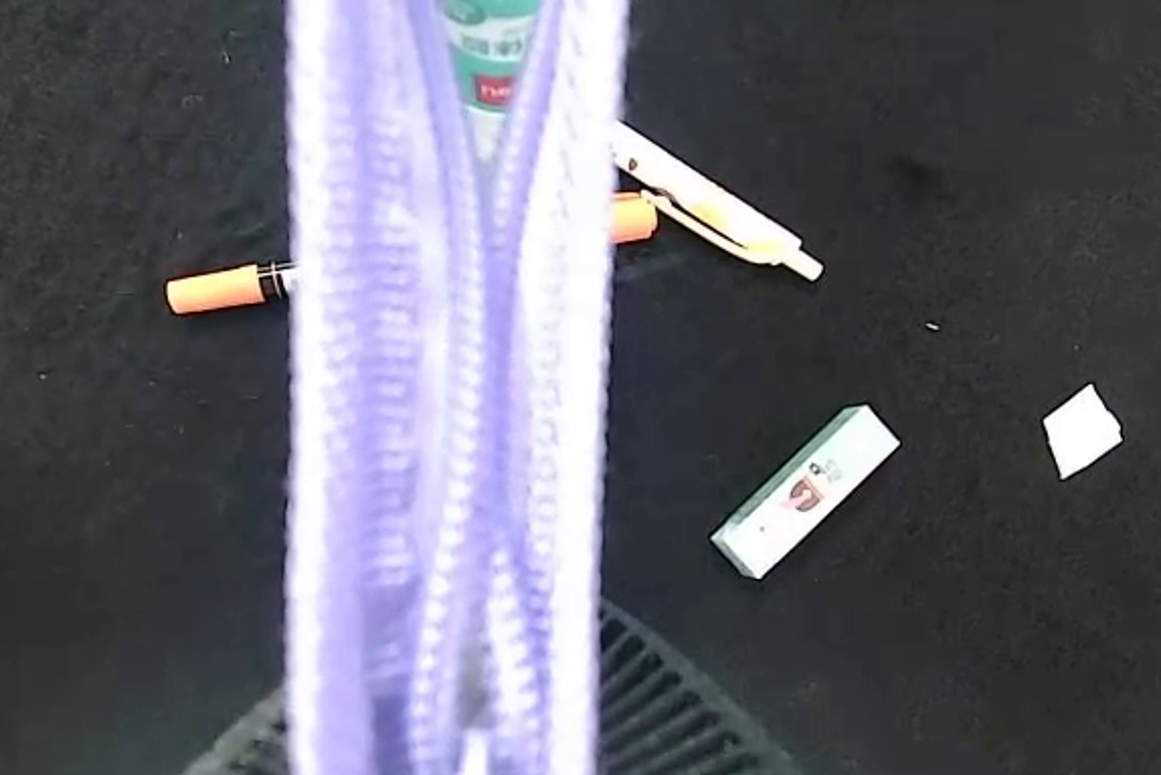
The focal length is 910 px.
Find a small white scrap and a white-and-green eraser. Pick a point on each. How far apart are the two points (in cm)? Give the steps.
Small white scrap: pixel (1085, 429), depth ≈ 29.5 cm
White-and-green eraser: pixel (804, 488), depth ≈ 27.6 cm
Offset in the image plane ≈ 9.6 cm
Depth offset = 29.5 − 27.6 = 1.9 cm
Total distance = √(offset in the image plane² + depth offset²) = √(9.6² + 1.9²) = 9.8 cm
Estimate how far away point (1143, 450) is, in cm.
29.7
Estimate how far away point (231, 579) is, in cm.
27.3
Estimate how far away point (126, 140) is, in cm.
26.6
